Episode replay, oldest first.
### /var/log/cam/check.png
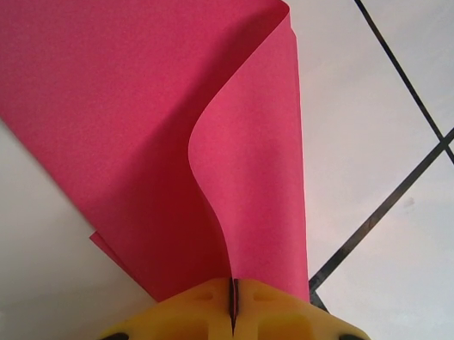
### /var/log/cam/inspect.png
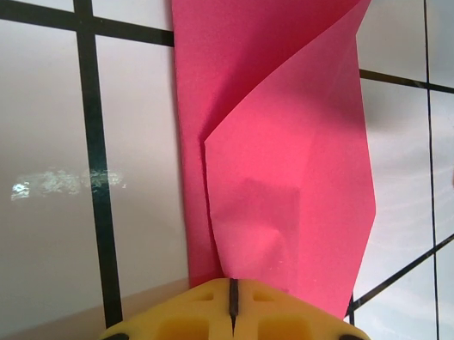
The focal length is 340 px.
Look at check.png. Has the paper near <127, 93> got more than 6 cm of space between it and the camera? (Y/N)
Y.
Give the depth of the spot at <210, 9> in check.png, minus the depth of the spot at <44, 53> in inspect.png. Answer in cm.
4.6
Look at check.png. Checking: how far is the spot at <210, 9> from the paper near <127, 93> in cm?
4.3
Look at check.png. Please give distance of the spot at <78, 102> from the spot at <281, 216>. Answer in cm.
6.6
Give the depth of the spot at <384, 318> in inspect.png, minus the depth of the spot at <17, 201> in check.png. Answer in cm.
8.2
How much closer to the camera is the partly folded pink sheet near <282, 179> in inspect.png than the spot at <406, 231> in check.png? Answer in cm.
2.0
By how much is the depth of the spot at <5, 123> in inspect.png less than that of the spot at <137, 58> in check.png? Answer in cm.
3.6
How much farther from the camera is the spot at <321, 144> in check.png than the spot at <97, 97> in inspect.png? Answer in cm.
5.0
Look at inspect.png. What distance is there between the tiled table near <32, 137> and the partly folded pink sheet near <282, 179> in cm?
7.3
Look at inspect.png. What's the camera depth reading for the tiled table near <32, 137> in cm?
6.6
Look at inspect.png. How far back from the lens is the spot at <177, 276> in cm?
8.7
